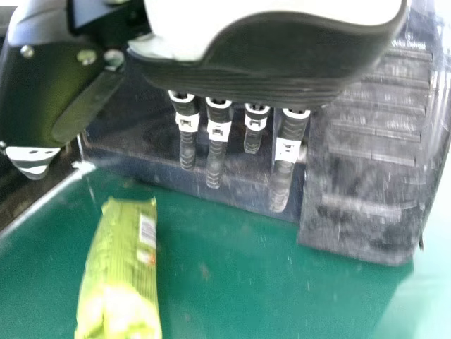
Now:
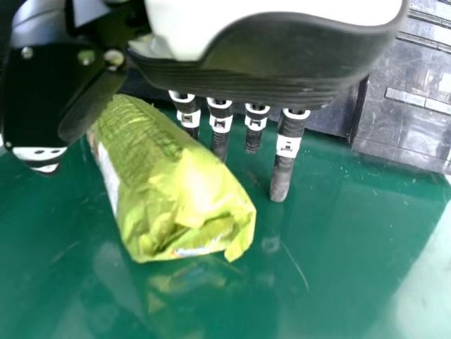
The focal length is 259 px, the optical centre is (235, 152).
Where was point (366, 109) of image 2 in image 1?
[304, 213]
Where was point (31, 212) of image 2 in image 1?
[45, 289]
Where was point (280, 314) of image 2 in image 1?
out of view
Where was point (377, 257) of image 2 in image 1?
out of view
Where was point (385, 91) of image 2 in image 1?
[322, 199]
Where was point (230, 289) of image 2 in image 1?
out of view
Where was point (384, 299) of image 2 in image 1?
out of view
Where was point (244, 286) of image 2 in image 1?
out of view
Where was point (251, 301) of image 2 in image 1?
out of view
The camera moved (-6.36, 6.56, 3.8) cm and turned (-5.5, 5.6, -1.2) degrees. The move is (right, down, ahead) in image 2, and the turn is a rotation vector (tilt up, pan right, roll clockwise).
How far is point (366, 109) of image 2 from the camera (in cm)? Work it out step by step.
Same point in image 1: (304, 213)
Lens distortion: too large to triangulate
Estimated depth ≈ 18.1 cm
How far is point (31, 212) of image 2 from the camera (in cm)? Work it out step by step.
Same point in image 1: (45, 289)
Lens distortion: too large to triangulate
Estimated depth ≈ 12.1 cm
